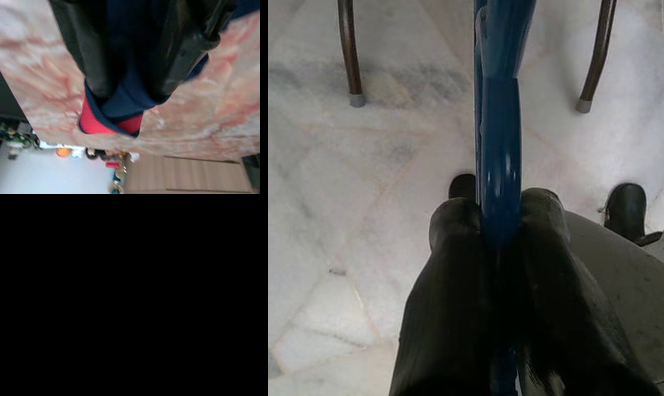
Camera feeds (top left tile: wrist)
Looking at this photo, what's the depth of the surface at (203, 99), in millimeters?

307mm

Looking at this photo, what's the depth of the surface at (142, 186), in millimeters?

1006mm

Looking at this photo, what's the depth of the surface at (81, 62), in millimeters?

63mm

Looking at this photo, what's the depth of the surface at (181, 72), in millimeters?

66mm

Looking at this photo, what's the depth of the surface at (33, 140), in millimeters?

1127mm

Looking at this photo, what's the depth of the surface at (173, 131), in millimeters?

462mm

